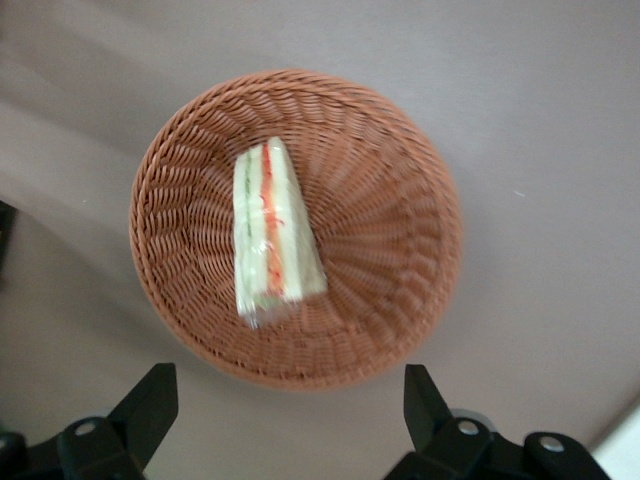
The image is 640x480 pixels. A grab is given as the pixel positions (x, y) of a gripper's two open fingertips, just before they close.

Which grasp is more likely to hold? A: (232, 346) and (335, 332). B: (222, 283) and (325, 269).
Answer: B

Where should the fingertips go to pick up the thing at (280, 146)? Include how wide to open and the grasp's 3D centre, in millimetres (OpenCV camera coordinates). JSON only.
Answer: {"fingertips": [[215, 260], [324, 249]], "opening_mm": 87, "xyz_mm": [-41, 8, 297]}

